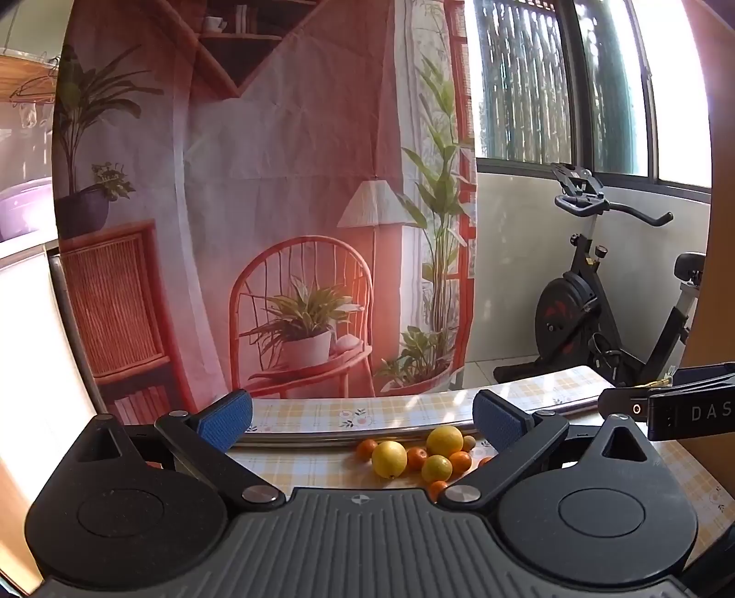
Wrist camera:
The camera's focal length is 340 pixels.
Is point 612,238 farther from the camera than point 107,287, or is it the other way around?
[A] point 107,287
[B] point 612,238
[B]
what is distance of point 185,249 to the camera
[A] 618 mm
[B] 357 mm
[A]
What's the z-distance of point 404,23 from the camera?
[A] 754 mm
[B] 1522 mm
[A]
What's the distance from my viewpoint to point 561,122?
[A] 852 mm
[B] 280 mm
[C] 488 mm
[D] 1486 mm
[D]
Estimate the distance between the camera and point 73,241.
[A] 463 mm
[B] 252 mm
[C] 850 mm
[A]
Please tell me the depth of point 93,234 as seen from the camera.
[A] 797 mm
[B] 486 mm
[B]
How far apart, point to point, are point 93,234 and point 73,241?
[A] 78 mm
[B] 46 mm
[B]
